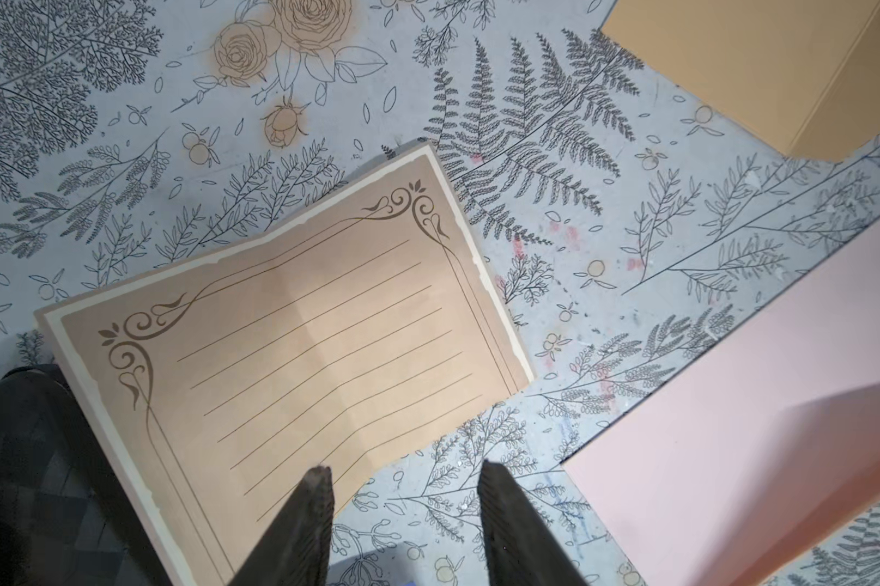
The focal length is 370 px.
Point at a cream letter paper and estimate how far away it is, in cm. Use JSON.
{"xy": [323, 343], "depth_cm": 19.3}
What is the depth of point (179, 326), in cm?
16.1
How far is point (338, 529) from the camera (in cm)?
19.9
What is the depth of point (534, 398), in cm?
19.4
